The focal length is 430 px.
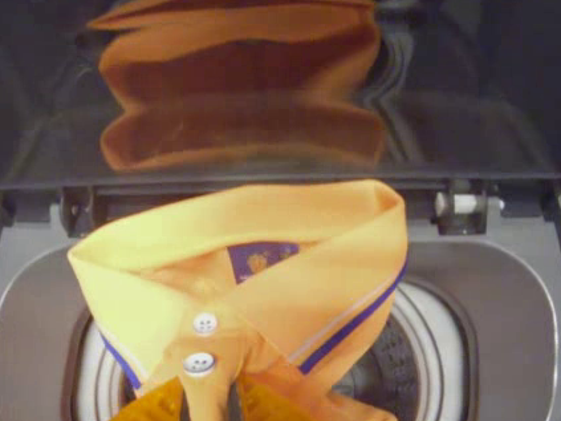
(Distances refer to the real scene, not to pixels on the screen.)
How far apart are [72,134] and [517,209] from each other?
0.232 metres

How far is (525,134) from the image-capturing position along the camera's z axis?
0.169 metres

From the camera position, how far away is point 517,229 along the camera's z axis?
0.208m

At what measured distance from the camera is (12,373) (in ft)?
0.589

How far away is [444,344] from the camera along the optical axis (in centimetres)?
21.4

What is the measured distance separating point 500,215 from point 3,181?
27.5cm

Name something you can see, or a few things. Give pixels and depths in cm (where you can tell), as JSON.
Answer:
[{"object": "grey top-loading washing machine", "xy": [521, 310], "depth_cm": 20.2}, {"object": "orange polo shirt", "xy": [259, 286]}]

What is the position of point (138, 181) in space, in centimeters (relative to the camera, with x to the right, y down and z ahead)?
(-7.0, -1.7, 20.4)

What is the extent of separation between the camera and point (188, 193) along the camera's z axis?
0.698 feet

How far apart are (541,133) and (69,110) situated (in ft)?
0.690

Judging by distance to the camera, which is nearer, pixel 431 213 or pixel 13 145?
pixel 13 145

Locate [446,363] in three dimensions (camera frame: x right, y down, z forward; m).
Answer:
(0.094, 0.095, 0.209)

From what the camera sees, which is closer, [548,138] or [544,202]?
[548,138]

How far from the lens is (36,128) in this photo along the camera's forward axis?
0.168 metres

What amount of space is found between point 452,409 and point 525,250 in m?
0.104

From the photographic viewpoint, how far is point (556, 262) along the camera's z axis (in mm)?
196

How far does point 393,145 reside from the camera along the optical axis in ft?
0.596

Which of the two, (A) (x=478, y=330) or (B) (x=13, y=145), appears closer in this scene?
(B) (x=13, y=145)
